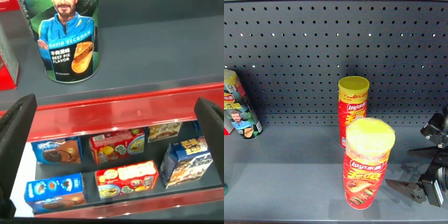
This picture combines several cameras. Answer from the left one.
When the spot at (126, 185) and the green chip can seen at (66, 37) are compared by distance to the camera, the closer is the green chip can seen at (66, 37).
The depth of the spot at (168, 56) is 25.3cm.
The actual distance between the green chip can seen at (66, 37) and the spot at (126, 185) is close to 41.3cm.
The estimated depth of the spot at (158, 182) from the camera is 55.6cm.
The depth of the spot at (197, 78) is 22.3cm.
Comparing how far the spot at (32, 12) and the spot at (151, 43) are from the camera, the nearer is the spot at (32, 12).
